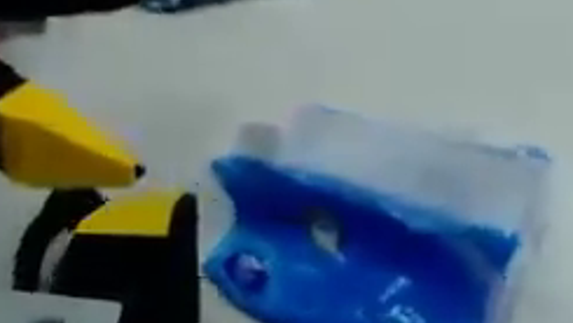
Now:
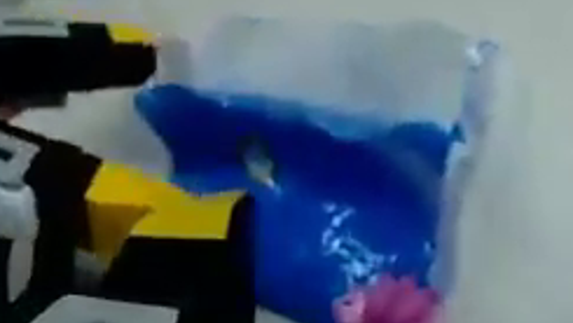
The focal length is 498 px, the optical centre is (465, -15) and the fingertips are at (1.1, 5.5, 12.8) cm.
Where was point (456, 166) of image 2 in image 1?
[515, 267]
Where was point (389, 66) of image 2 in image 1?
[462, 175]
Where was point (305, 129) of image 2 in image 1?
[377, 214]
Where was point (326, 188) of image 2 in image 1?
[388, 262]
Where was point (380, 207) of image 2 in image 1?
[435, 283]
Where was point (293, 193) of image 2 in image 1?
[355, 262]
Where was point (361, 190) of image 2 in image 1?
[420, 268]
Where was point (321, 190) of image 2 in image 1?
[383, 263]
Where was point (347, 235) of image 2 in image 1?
[404, 304]
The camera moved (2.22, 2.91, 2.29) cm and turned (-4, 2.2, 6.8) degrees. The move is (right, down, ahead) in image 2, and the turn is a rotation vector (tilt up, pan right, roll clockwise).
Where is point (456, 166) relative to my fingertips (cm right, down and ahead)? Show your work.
Match in image 1: (515, 267)
Lens distortion: too large to triangulate
Estimated depth: about 13.0 cm
Right of the camera: about -0.2 cm
Down from the camera: about 5.0 cm
From the fingertips = (right, down, depth) - fingertips = (-0.2, 5.0, 13.0) - (1.1, 5.5, 12.8) = (-1.3, -0.5, 0.2) cm
Between the fingers? yes
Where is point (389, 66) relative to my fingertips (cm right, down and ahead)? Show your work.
Match in image 1: (462, 175)
Lens distortion: small
Without the rotation = (462, 175) rotated by (4, -2.2, -6.8) degrees = (463, 136)
Parallax in x = 463 - 389 = 74 px
Pixels from centre = 463 - 465 = -2 px
Depth = (focal length * move right - pixels from centre * move ahead) / parallax = (498 * 2.22 - (-2) * 2.29) / 74 = (1105.56 - (-4.58)) / 74 = 1110.14 / 74 = 15.0 cm
Right of the camera = (x - centre x) * depth / focal length = (389 - 465) * 15.0 / 498 = -2.3 cm
Down from the camera = (y - centre y) * depth / focal length = (66 - (-15)) * 15.0 / 498 = 2.4 cm
From the fingertips = (right, down, depth) - fingertips = (-2.3, 2.4, 15.0) - (1.1, 5.5, 12.8) = (-3.4, -3.1, 2.2) cm
Between the fingers? no
